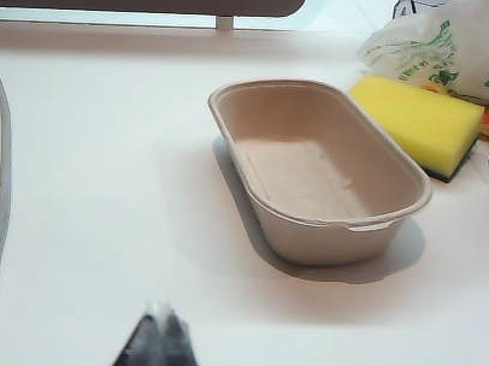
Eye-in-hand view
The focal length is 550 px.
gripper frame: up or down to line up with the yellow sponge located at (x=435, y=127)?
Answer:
Move down.
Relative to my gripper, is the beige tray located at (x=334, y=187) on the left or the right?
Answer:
Hmm, right.
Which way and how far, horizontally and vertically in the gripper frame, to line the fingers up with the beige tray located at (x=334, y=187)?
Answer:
Move 0.096 metres right and 0.175 metres down.
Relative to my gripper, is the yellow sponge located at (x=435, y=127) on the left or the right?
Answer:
Hmm, right.
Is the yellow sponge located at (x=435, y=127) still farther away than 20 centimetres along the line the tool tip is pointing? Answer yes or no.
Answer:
yes
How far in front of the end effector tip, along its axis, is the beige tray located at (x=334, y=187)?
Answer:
About 0.254 metres.
